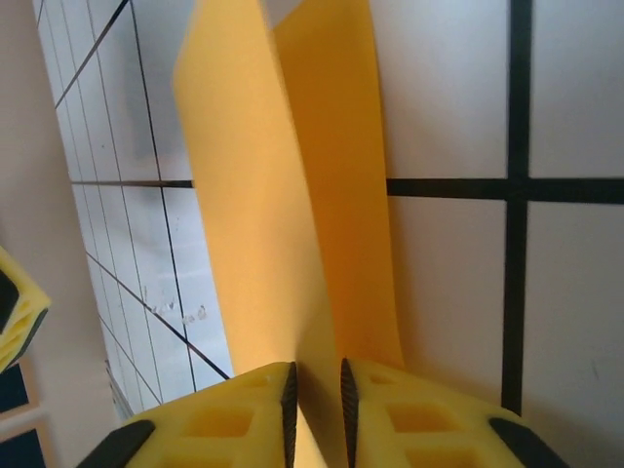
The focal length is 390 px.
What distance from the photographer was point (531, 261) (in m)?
0.068

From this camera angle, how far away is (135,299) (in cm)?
34.6

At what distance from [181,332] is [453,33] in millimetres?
232

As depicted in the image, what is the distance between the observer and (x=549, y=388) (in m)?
0.069

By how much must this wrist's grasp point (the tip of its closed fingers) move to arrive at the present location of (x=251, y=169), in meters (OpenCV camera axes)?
(-0.019, -0.053, 0.014)

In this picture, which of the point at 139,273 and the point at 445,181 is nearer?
the point at 445,181

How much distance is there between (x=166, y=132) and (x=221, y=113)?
9.4 centimetres

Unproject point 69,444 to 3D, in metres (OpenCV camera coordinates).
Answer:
(-0.395, 0.336, 0.623)

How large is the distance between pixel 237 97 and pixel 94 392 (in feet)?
2.261

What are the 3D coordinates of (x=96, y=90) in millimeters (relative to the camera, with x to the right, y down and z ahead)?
(-173, -119, 307)

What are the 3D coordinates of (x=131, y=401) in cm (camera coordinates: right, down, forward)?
(-23.5, 21.3, 49.8)

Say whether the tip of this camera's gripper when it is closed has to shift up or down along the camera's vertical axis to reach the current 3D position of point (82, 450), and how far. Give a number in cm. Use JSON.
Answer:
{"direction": "down", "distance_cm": 32.2}

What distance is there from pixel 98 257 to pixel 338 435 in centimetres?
47.0

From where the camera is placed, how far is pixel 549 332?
6.7cm

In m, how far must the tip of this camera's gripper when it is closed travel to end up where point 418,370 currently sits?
0.024

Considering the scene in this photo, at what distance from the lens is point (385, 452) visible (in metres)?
0.055

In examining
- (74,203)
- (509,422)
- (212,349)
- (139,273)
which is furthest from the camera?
(74,203)

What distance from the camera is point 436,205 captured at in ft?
0.265

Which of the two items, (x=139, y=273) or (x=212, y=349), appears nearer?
(x=212, y=349)

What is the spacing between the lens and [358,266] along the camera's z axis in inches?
3.53

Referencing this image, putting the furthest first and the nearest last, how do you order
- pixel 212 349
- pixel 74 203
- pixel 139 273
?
pixel 74 203 → pixel 139 273 → pixel 212 349

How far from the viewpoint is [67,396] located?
0.607 meters

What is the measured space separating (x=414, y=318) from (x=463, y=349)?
0.013 m

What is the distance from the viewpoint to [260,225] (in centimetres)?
10.8

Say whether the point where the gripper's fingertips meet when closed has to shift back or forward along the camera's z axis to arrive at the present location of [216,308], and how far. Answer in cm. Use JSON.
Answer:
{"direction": "forward", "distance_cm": 9.8}

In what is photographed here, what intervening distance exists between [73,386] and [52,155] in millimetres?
361

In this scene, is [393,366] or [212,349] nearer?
[393,366]
